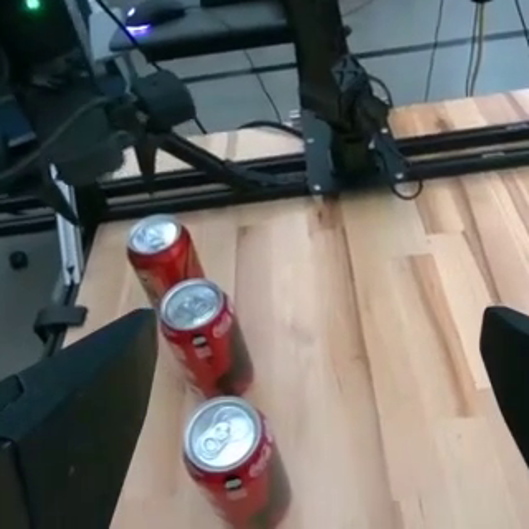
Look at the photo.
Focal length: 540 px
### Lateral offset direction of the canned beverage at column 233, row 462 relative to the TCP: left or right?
left

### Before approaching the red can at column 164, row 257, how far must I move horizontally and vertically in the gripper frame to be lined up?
left 11.7 centimeters; down 14.5 centimeters

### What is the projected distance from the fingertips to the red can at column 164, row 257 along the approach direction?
37.9 centimeters

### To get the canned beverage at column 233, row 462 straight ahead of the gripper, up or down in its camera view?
down

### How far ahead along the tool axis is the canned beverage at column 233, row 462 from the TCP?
18.2 centimeters

